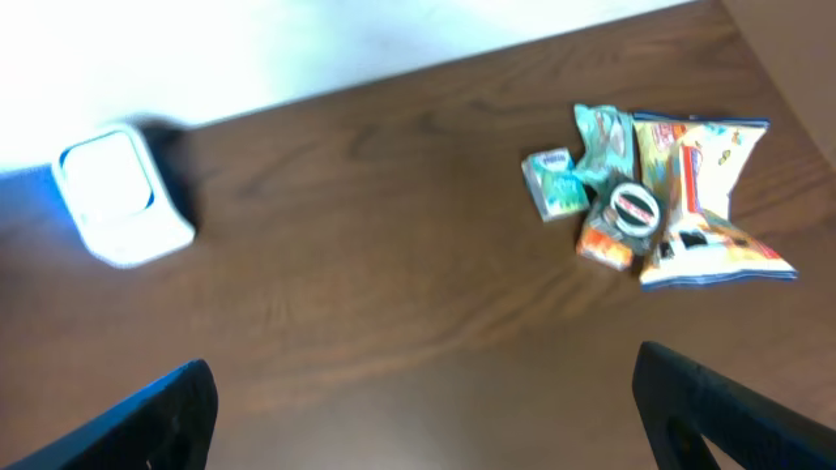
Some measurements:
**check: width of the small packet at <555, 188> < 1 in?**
no

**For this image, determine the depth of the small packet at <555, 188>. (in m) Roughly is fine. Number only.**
0.47

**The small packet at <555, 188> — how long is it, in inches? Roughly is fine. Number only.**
3

